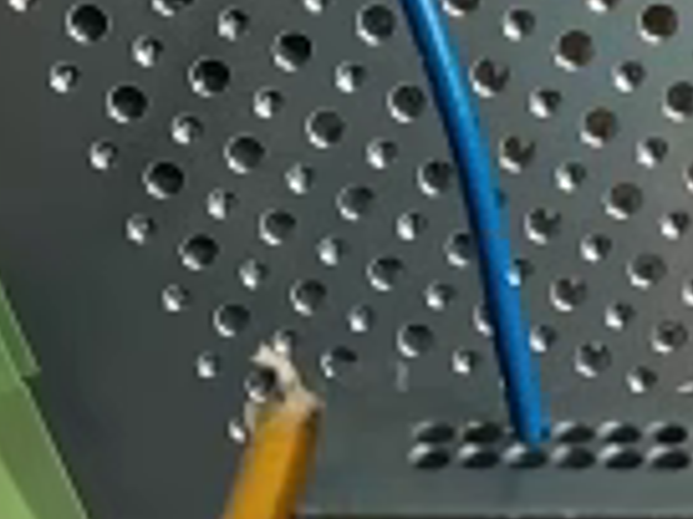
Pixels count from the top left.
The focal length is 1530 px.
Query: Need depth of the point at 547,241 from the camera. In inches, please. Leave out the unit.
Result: 13.8
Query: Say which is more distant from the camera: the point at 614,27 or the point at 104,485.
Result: point at 104,485
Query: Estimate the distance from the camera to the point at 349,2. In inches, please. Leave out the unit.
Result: 12.9
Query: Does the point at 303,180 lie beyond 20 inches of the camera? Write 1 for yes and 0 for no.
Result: 0
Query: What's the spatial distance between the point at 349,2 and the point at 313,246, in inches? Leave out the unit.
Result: 2.3
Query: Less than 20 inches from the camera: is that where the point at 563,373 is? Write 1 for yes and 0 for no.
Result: 1
